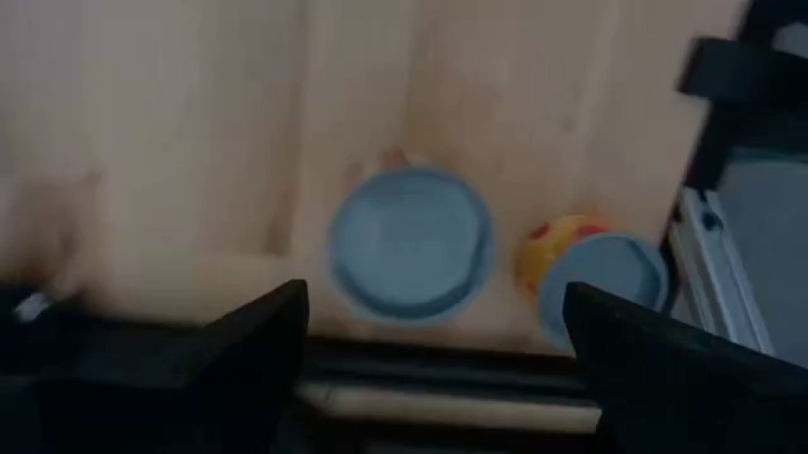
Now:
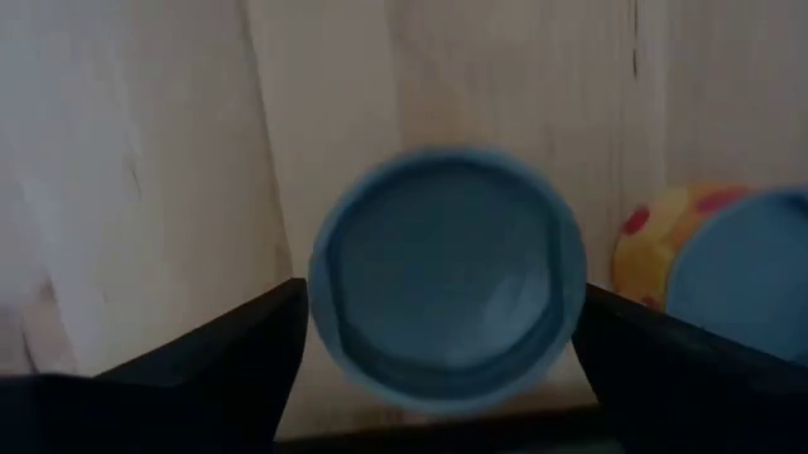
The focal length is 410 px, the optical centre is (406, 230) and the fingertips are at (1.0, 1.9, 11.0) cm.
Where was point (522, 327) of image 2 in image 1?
[446, 288]
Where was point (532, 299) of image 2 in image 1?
[457, 272]
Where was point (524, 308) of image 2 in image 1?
[451, 277]
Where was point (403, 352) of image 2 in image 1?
[371, 282]
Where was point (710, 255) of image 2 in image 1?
[575, 264]
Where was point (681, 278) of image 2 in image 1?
[553, 275]
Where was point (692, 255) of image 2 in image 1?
[566, 261]
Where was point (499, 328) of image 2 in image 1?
[432, 286]
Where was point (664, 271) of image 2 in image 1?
[547, 268]
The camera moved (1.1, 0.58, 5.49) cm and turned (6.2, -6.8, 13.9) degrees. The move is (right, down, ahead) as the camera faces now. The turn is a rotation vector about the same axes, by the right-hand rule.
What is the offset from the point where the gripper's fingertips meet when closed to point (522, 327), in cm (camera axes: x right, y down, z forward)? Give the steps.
Same point in image 1: (446, 288)
Lens distortion: small
Without the rotation = (446, 288) rotated by (-6.2, 6.8, -13.9) degrees = (516, 318)
Shift in y = 318 - 327 = -9 px, too small to triangulate
Estimated depth ≈ 10.2 cm
Right of the camera = (x - centre x) * depth / focal length = (522 - 406) * 10.2 / 410 = 2.9 cm
Down from the camera = (y - centre y) * depth / focal length = (327 - 230) * 10.2 / 410 = 2.4 cm
Offset = (right, down, depth) - fingertips = (2.9, 2.4, 10.2) - (1.0, 1.9, 11.0) = (1.9, 0.5, -0.8) cm
Between the fingers? yes
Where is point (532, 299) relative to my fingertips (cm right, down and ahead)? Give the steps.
Same point in image 1: (457, 272)
Lens distortion: small
Without the rotation = (457, 272) rotated by (-6.2, 6.8, -13.9) degrees = (523, 298)
Shift in x = 523 - 532 = -9 px, too small to triangulate
Estimated depth ≈ 10.1 cm
Right of the camera = (x - centre x) * depth / focal length = (532 - 406) * 10.1 / 410 = 3.1 cm
Down from the camera = (y - centre y) * depth / focal length = (299 - 230) * 10.1 / 410 = 1.7 cm
Offset = (right, down, depth) - fingertips = (3.1, 1.7, 10.1) - (1.0, 1.9, 11.0) = (2.1, -0.2, -0.9) cm
Between the fingers? maybe
